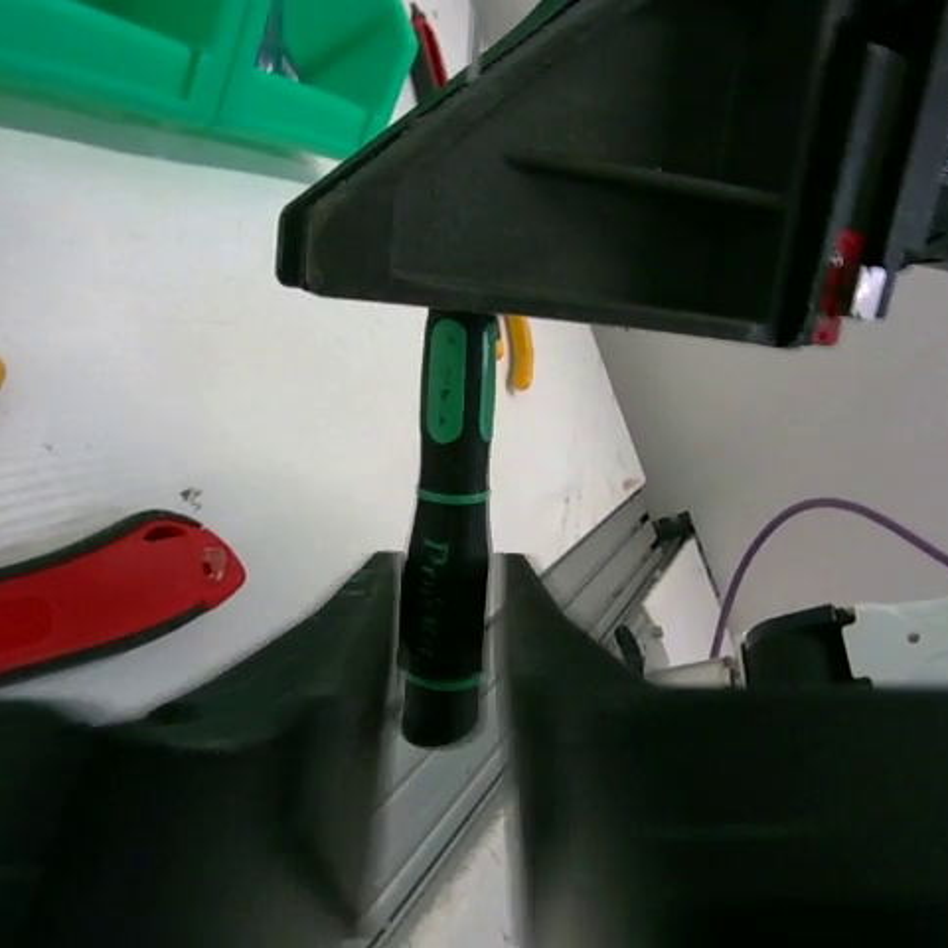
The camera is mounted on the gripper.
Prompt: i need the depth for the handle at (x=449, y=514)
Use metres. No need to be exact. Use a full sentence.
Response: The handle at (x=449, y=514) sits 0.13 metres from the camera.

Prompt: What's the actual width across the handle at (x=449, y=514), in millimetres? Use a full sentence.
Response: Edge to edge, the handle at (x=449, y=514) spans 13 millimetres.

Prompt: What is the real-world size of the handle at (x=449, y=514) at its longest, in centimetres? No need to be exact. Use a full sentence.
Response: From one end to the other, the handle at (x=449, y=514) is roughly 7 centimetres.

